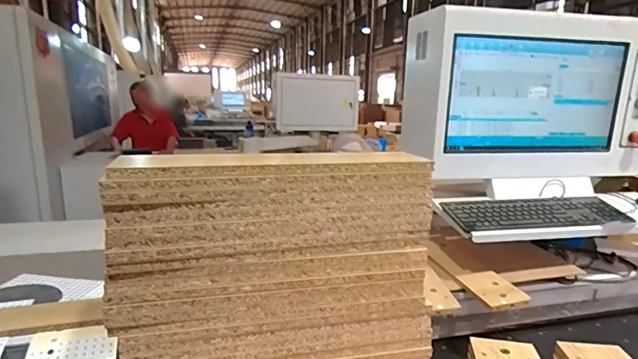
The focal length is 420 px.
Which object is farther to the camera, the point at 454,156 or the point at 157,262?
the point at 454,156

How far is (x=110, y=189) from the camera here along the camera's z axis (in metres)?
0.420

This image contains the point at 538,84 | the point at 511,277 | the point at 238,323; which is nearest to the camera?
the point at 238,323

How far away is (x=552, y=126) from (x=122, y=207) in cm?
101.9

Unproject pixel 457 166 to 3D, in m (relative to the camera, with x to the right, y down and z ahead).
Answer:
(0.337, -0.031, 1.031)

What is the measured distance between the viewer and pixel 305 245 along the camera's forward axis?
48.9 centimetres

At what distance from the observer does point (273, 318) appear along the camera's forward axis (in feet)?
1.602

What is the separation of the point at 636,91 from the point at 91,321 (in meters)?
1.311

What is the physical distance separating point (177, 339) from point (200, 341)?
0.026m

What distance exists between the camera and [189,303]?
460mm

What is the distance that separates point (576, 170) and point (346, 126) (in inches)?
69.07

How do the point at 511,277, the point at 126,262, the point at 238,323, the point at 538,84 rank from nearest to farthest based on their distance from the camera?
the point at 126,262
the point at 238,323
the point at 511,277
the point at 538,84

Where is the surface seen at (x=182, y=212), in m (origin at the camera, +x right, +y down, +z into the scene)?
(-0.143, 0.036, 0.444)

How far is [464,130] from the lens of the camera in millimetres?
1009

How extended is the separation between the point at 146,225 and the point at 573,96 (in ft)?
3.402

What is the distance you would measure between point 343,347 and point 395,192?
0.203 metres

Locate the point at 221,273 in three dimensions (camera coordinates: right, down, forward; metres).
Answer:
(-0.109, 0.106, 0.466)

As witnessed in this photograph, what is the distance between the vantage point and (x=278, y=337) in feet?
1.619

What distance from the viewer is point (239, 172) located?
0.460 m

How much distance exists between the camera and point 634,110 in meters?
1.068

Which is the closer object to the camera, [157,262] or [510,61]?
[157,262]

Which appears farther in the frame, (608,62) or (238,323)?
(608,62)

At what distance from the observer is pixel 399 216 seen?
1.684 feet
